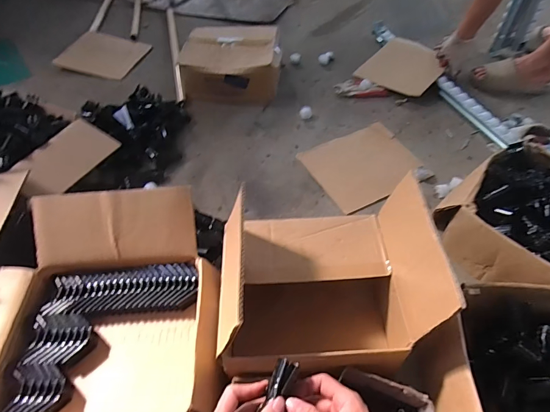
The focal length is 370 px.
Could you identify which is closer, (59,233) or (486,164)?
(59,233)

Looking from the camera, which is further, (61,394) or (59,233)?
(59,233)

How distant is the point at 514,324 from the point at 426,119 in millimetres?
714

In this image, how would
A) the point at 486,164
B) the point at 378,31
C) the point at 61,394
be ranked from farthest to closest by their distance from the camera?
the point at 378,31 > the point at 486,164 > the point at 61,394

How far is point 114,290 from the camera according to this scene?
706 millimetres

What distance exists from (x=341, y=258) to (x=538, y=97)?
104.1cm

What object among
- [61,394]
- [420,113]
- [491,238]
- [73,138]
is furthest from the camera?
[420,113]

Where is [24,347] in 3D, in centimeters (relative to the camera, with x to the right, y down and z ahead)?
(-43.8, 24.7, 64.1)

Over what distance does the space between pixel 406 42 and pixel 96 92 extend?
3.746ft

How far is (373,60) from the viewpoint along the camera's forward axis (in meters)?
1.34

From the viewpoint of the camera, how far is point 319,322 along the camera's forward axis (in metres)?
0.75

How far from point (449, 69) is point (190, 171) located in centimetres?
90.5

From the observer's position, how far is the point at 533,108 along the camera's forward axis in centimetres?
122.6

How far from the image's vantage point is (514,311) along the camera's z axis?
64.7cm

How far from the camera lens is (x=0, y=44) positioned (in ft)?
4.94

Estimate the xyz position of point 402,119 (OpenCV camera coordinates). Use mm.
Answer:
(407, -277, 1168)

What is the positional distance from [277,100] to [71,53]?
2.912 ft

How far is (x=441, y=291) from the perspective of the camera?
0.53 m

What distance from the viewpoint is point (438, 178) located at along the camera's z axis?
3.291 feet

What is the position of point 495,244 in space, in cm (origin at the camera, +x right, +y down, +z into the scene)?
(44.7, 7.9, 74.3)

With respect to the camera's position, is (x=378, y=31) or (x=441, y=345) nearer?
(x=441, y=345)

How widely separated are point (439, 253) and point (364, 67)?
38.16 inches

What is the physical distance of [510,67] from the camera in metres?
1.19
